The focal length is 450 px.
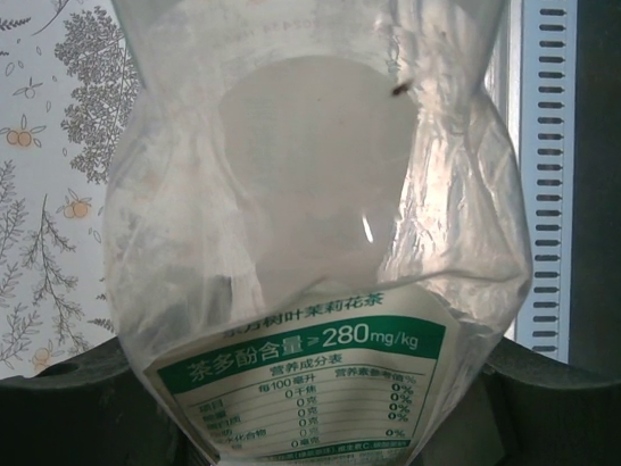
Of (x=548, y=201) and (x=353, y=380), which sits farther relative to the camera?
(x=548, y=201)

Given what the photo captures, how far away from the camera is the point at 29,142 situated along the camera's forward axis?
305 mm

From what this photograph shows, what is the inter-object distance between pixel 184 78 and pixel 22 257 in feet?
0.551

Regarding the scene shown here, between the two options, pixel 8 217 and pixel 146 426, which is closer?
pixel 146 426

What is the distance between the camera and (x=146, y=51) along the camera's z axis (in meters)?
0.303

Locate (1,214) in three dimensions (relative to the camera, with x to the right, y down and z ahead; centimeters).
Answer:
(-21.4, -1.3, 30.5)

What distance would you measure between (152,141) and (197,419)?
271mm

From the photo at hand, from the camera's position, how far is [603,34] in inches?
12.55

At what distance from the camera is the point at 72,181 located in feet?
1.006

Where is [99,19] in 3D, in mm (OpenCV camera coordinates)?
(-145, -147, 303)

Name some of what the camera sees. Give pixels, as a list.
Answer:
- slim bottle (315, 241)

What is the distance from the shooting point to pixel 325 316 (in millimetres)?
64

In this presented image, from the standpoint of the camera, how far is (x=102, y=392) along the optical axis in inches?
2.41

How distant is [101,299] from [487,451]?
0.296 meters

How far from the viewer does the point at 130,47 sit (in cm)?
30.3

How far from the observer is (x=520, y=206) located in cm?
31.0

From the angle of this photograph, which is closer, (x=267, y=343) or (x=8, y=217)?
(x=267, y=343)

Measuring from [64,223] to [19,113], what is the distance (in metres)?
0.081
